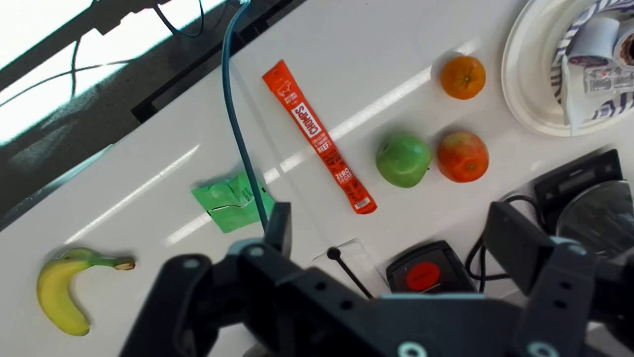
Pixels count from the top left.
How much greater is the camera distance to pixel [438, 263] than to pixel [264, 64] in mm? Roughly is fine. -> 85
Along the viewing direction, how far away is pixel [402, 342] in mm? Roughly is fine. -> 71
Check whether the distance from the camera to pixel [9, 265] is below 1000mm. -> Yes.
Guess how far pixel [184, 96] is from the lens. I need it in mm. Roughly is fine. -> 473
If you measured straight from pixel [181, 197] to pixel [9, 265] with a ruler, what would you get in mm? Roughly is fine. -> 306
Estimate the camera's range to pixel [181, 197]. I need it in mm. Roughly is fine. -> 535
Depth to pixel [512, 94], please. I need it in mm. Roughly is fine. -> 470
